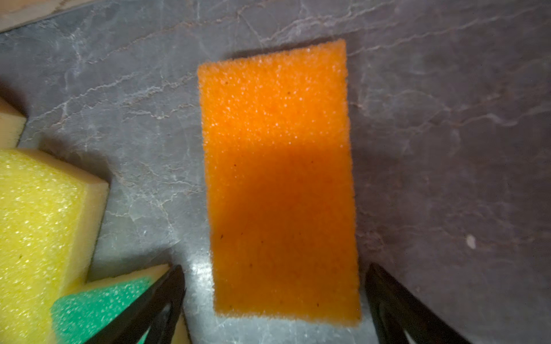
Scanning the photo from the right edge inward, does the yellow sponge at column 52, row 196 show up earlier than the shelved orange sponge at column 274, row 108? no
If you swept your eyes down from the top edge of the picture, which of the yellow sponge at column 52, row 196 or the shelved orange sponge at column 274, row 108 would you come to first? the shelved orange sponge
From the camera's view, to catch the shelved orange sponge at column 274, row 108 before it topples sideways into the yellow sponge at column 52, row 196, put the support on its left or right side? left
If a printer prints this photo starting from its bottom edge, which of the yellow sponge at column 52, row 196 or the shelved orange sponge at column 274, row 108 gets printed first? the yellow sponge
